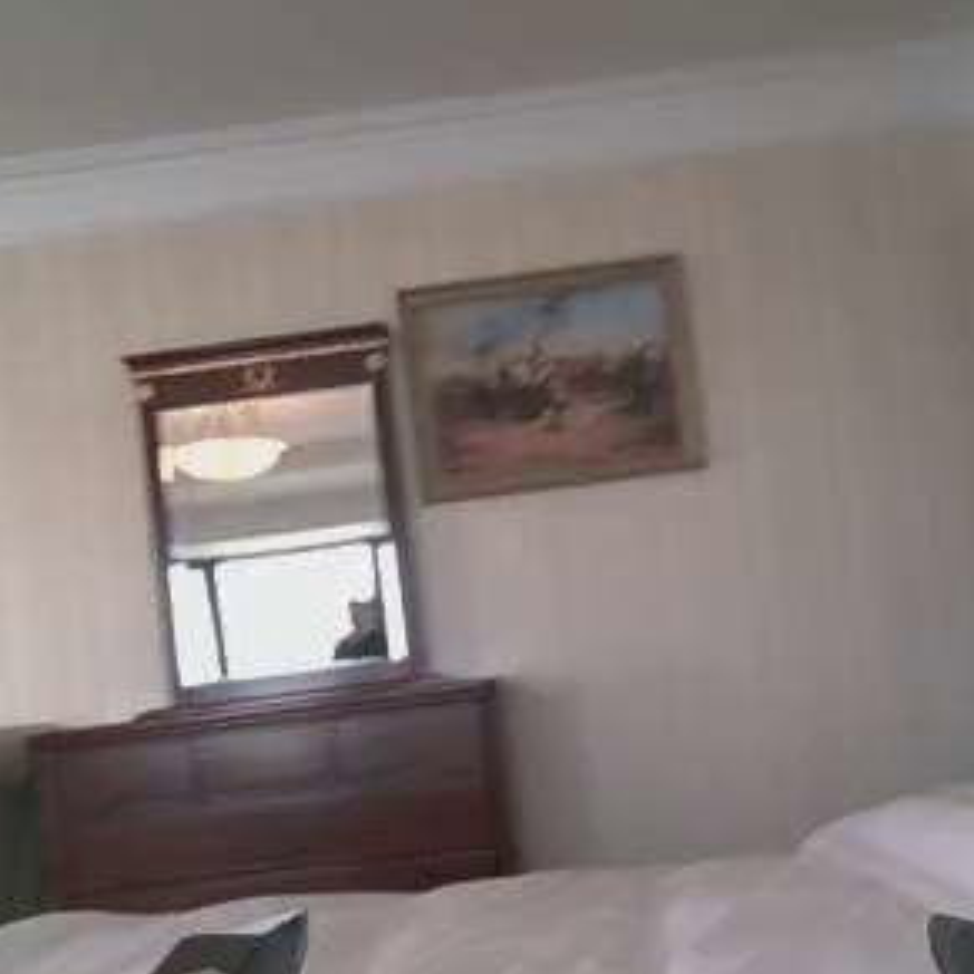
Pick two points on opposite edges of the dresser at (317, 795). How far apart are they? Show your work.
True size ≈ 111.3 cm
Edge pixels: (40, 829), (498, 773)
Size in the image = √((498 - 40)² + (829 - 773)²) = 461 px
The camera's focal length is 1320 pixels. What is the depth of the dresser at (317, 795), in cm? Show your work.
Depth = focal length × true size / size in the image = 1320 × 111.3 / 461 = 318.7 cm
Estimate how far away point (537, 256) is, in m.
3.625
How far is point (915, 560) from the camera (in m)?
3.588
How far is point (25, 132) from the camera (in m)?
3.427
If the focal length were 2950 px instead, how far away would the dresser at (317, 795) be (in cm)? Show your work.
Depth = focal length × true size / size in the image = 2950 × 111.3 / 461 = 712.2 cm
